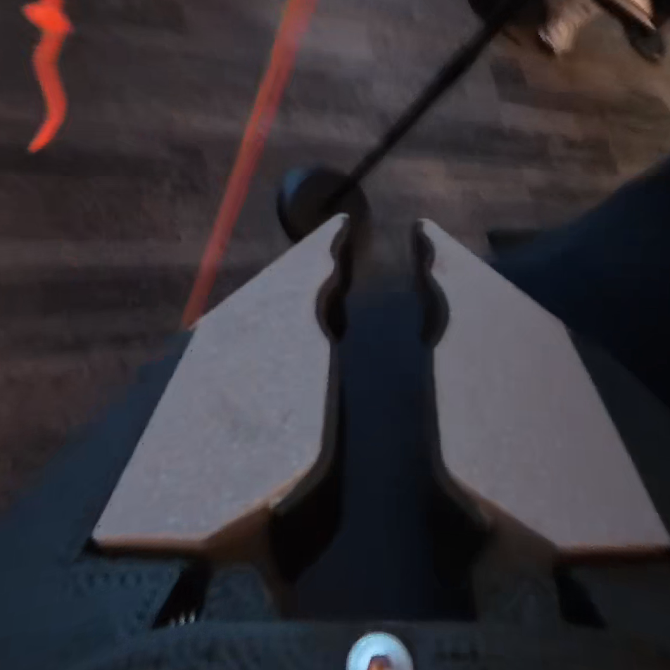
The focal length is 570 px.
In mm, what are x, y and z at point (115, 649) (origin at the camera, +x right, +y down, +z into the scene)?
(-19, 28, 57)

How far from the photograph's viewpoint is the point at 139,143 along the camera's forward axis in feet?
4.052

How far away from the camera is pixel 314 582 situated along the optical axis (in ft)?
0.870

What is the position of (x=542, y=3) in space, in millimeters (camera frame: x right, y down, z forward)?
(767, -1230, 1900)

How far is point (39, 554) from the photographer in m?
0.069

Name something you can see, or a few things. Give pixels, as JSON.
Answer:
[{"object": "red string", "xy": [295, 39]}]

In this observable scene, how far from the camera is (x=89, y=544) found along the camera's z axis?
2.74 inches

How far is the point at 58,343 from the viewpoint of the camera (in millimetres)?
1081

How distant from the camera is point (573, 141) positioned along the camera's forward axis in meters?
1.875

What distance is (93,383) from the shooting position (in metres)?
1.090

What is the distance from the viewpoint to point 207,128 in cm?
131.4
